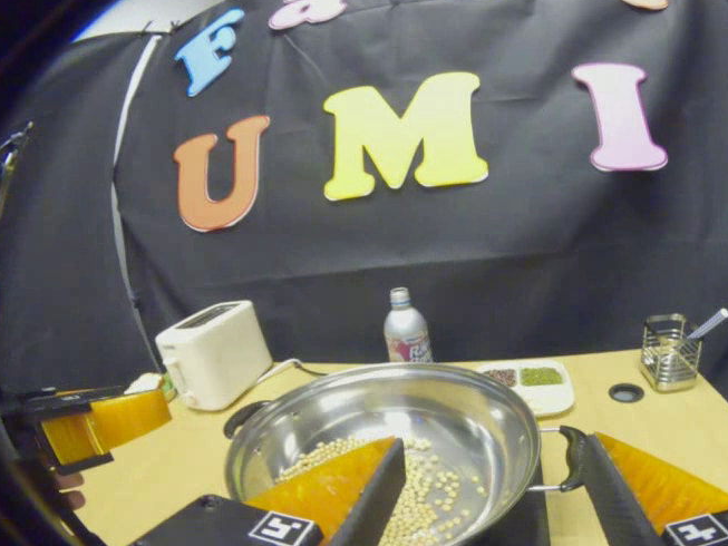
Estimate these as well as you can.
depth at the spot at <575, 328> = 65.4 centimeters
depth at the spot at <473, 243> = 71.9 centimeters
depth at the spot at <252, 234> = 89.2 centimeters
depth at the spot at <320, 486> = 10.2 centimeters
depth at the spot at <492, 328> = 72.7 centimeters
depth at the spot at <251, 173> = 86.4 centimeters
